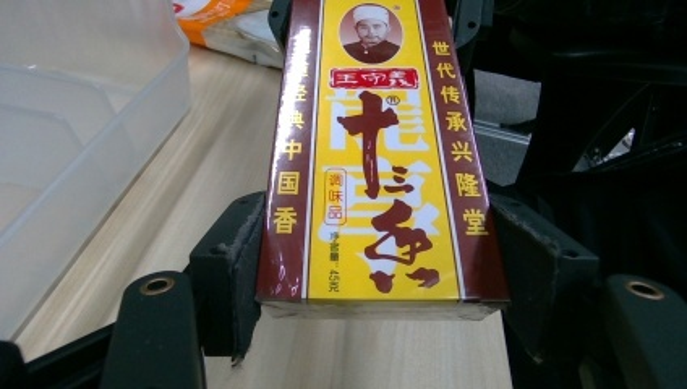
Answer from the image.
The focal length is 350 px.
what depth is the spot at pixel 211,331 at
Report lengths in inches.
2.6 in
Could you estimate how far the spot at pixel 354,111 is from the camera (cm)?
9.5 cm
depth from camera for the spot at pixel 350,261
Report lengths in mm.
74 mm
